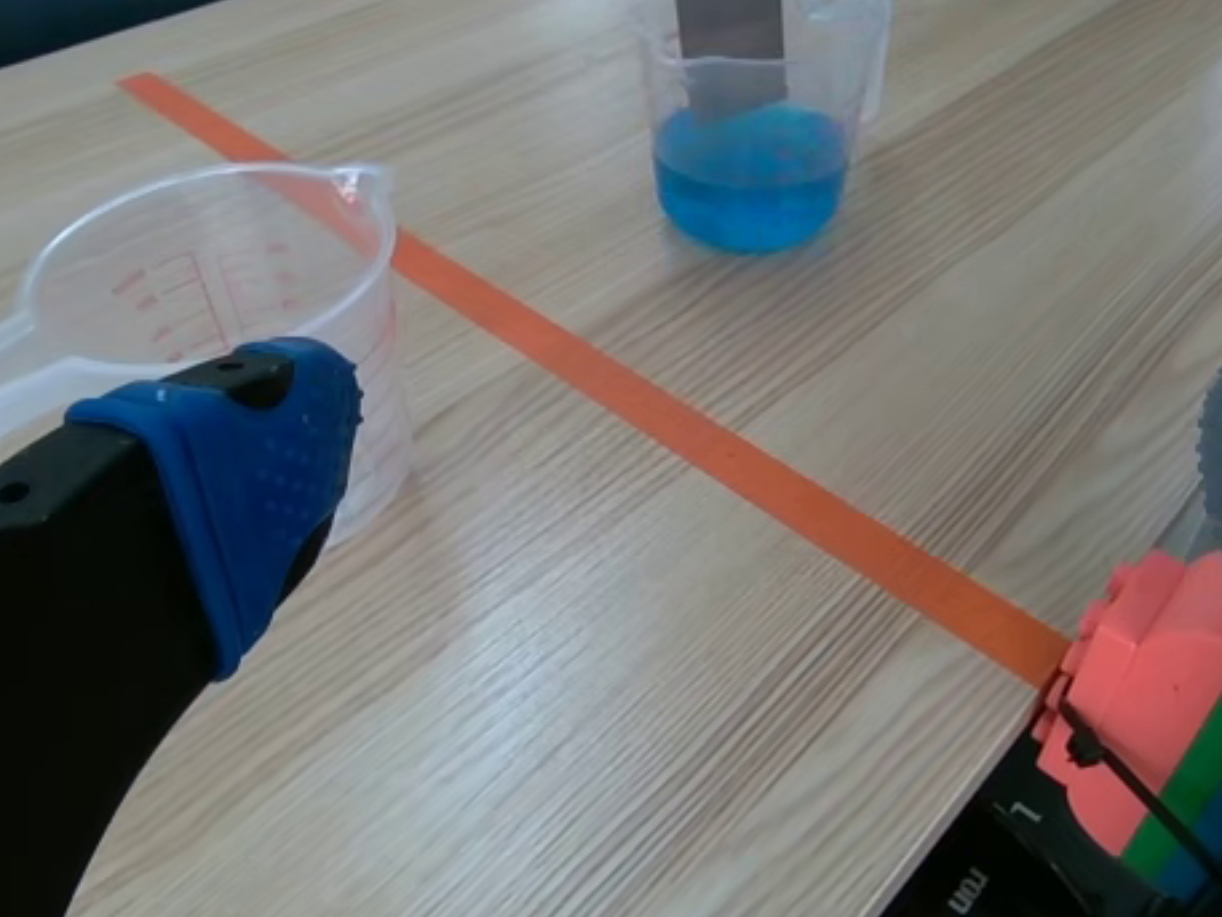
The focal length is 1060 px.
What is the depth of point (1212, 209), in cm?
45.3
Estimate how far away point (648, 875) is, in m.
0.237
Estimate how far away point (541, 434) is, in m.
0.345
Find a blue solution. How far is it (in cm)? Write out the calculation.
Location: (752, 183)
Edge pixels: (656, 177), (843, 177)
Size in the image = 843 - 656 = 187 px
True size ≈ 7.3 cm
Distance = focal length · true size / size in the image = 1060 · 7.3 / 187 = 41.4 cm
